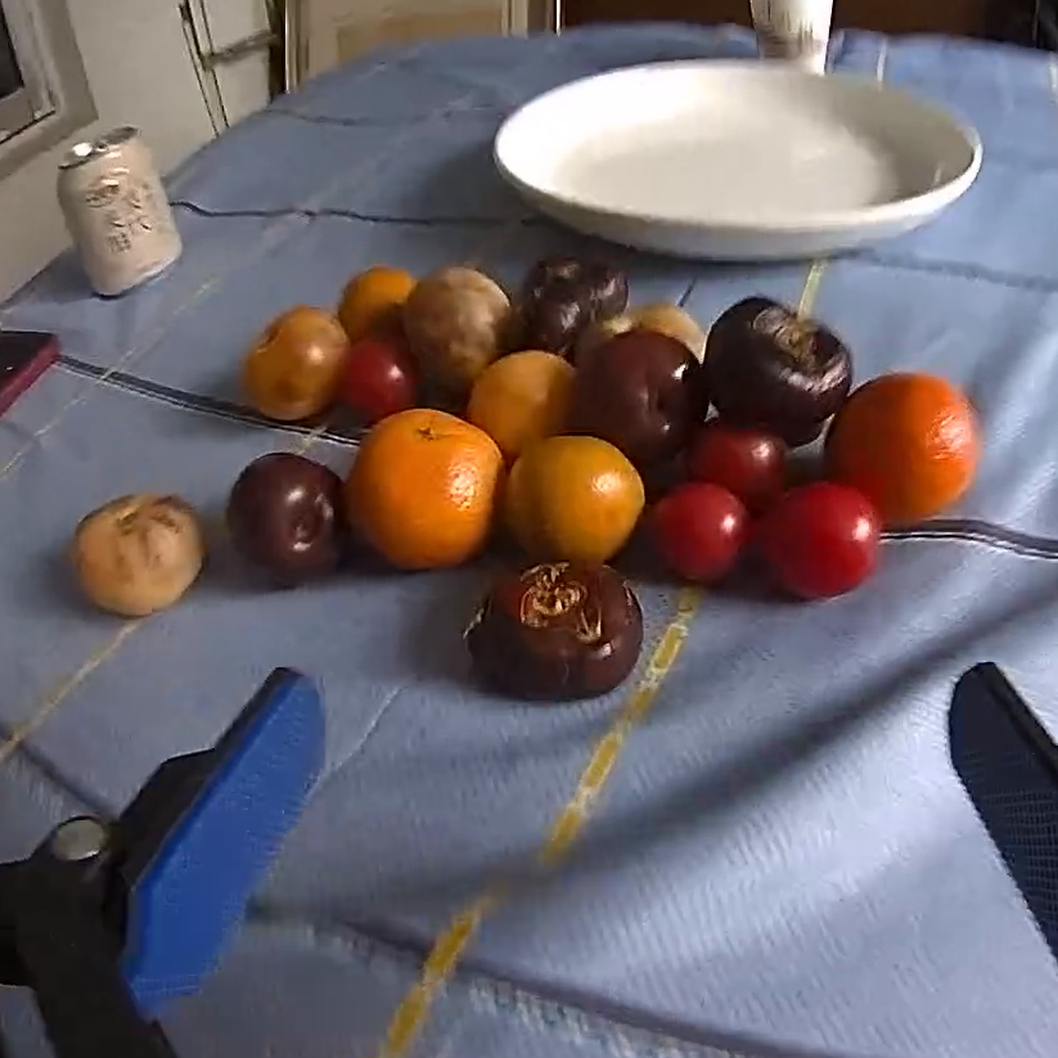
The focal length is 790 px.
width of the dark brown fruit @ (x=779, y=373)	4.2 centimetres
less depth (the dark maroon round fruit @ (x=558, y=629) vs the dark brown fruit @ (x=779, y=373))	The dark maroon round fruit
the tan fruit @ (x=136, y=553) compared to the white plate, nearer	The tan fruit
the dark maroon round fruit @ (x=558, y=629) width (real)	4.3 centimetres
